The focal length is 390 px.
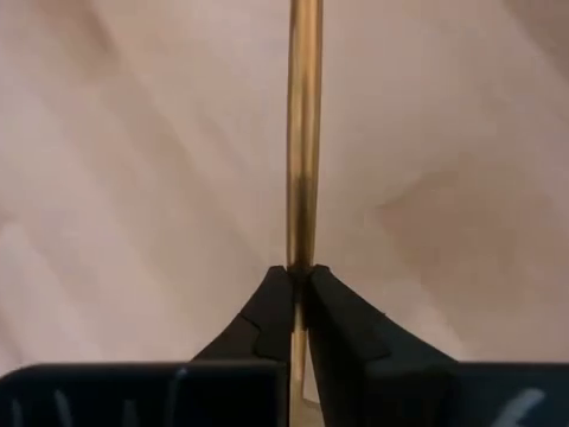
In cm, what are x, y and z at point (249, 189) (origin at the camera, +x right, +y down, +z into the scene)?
(-1.3, -0.9, 14.5)

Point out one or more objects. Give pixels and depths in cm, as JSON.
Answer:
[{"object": "gold utensil", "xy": [304, 141], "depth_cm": 9.3}]

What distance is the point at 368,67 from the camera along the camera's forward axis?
0.128m

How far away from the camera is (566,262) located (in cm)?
12.4

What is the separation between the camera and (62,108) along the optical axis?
0.159 m

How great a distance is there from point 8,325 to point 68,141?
103 mm

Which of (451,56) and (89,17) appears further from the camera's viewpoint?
(89,17)

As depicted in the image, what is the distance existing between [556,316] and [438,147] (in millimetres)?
67

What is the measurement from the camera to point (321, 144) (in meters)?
0.136

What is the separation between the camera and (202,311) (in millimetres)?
159

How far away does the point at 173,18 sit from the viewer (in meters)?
0.141

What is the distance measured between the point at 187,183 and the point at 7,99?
0.313ft

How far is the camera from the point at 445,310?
0.135 metres

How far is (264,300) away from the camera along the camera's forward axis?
0.268 ft

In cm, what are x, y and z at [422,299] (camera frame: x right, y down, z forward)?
(4.8, 3.0, 13.7)

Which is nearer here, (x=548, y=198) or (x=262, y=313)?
(x=262, y=313)

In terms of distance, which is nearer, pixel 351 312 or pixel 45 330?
pixel 351 312

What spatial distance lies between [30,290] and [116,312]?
0.163 ft
